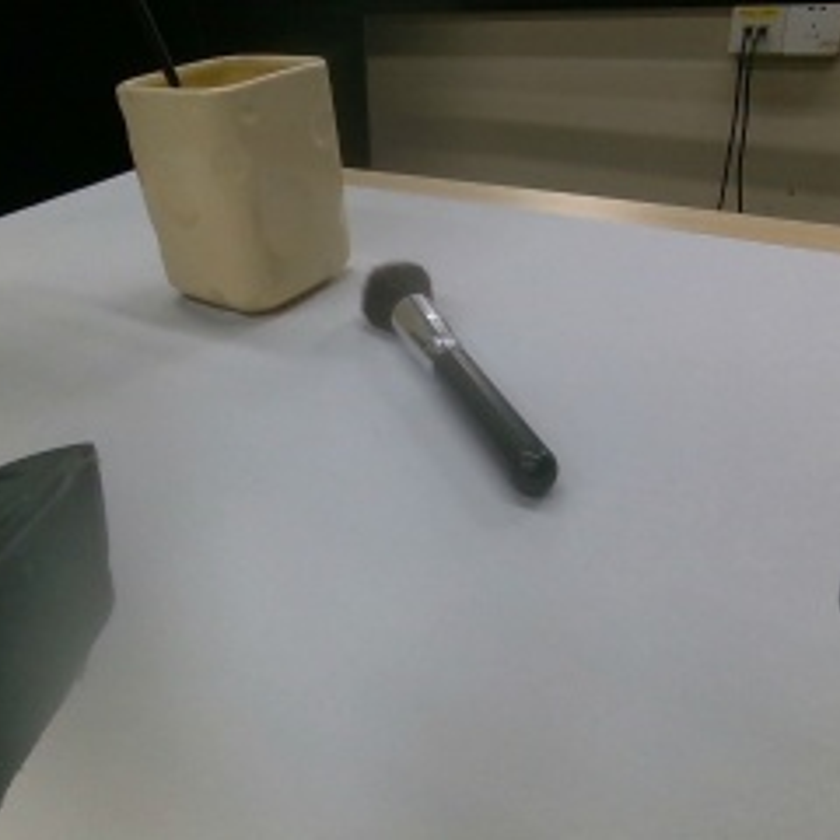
If the cup were pushed to the left in the image, would it end up nearer the photo's centre? No
Pushed sideways the short way to the frame's border, which border does the cup hit, right or left? Left
